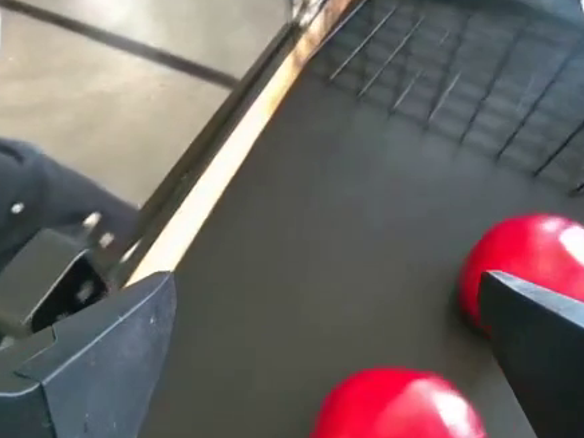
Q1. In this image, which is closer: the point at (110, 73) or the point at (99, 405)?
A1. point at (99, 405)

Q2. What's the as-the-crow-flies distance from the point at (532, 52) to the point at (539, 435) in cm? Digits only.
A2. 42.8

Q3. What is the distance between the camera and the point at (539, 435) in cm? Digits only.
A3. 8.6

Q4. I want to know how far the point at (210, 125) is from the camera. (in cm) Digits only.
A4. 32.9

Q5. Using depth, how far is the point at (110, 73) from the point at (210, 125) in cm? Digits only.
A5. 157.9

